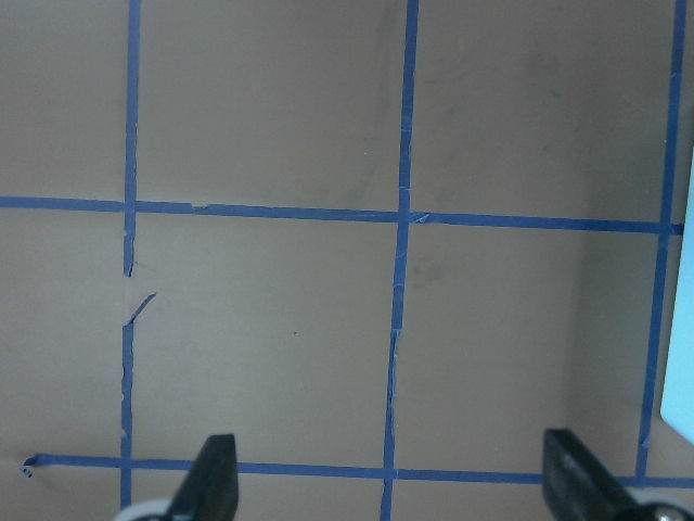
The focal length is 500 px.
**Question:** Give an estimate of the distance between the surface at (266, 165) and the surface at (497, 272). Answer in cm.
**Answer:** Around 23.0 centimetres, point to point.

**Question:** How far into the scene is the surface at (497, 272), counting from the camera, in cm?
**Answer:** Roughly 45.7 centimetres from the viewpoint.

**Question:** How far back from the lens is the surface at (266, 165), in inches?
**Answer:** Approximately 17.7 inches.

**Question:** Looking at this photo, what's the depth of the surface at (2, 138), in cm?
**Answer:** Depth: 44.6 centimetres.

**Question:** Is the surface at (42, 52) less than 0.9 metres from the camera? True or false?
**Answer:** True

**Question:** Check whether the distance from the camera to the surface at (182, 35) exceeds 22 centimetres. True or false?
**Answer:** True

